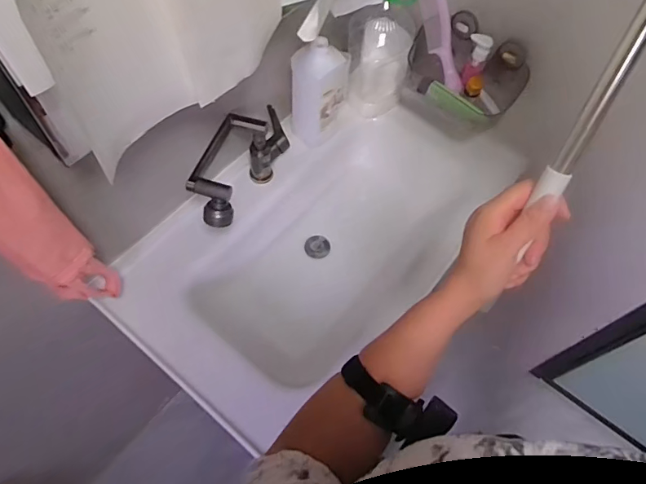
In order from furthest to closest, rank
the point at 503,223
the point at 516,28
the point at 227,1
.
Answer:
the point at 516,28 → the point at 227,1 → the point at 503,223

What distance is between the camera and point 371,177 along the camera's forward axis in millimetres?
1080

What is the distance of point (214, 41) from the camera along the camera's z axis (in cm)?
55.5

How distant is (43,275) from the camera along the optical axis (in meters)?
0.615

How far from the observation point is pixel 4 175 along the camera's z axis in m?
0.502

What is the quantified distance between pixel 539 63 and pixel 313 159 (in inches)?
18.76

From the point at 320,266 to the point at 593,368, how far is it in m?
1.044

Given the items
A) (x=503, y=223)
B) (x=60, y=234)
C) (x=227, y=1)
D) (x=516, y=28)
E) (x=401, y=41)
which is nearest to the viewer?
(x=503, y=223)

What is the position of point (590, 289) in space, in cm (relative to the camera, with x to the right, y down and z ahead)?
(84.1, 15.0, 147.6)

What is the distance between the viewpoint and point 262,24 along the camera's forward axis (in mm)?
614

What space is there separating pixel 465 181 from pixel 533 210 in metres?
0.649

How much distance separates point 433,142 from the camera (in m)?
1.063

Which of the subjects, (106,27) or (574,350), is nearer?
(106,27)

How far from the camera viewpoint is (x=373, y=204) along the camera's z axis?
1076 millimetres

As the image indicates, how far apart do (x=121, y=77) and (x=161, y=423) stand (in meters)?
1.320

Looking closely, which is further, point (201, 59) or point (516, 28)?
point (516, 28)

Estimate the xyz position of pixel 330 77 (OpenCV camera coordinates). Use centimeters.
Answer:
(1.4, -30.9, 87.7)

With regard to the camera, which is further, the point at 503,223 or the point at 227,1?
the point at 227,1

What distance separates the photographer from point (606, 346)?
147.3 centimetres

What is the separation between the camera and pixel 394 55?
3.342 feet

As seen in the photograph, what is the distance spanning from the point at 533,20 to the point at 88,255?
32.93 inches

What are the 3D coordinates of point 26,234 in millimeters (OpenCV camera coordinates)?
(-355, -9, 561)

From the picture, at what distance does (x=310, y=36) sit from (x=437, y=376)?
1282 mm
